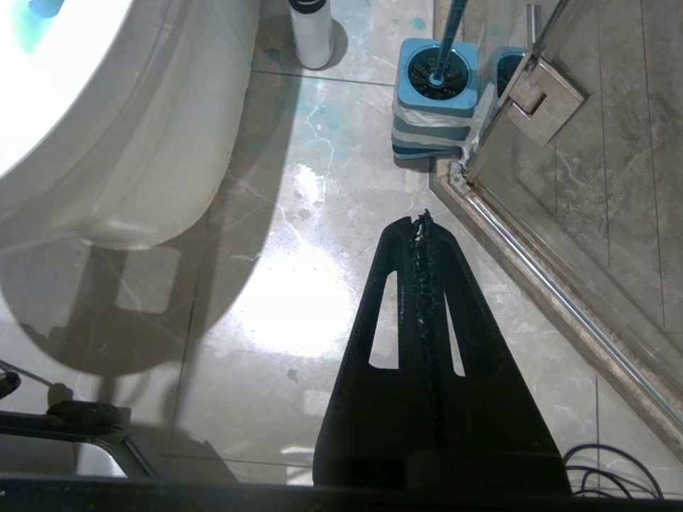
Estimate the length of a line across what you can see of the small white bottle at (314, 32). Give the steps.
True span: about 6.2 cm
Opposite edges: (293, 36), (333, 30)
Apparent span = sqrt((333 - 293)^2 + (36 - 30)^2) = 40 px
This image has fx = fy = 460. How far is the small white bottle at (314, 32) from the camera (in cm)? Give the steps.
Depth = focal length * true span / apparent span = 460 * 6.2 / 40 = 71.3 cm
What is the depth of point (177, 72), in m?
0.45
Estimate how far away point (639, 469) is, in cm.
64.3
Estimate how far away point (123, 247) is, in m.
0.66
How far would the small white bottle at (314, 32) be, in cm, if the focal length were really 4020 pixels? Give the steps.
Depth = focal length * true span / apparent span = 4020 * 6.2 / 40 = 623.1 cm
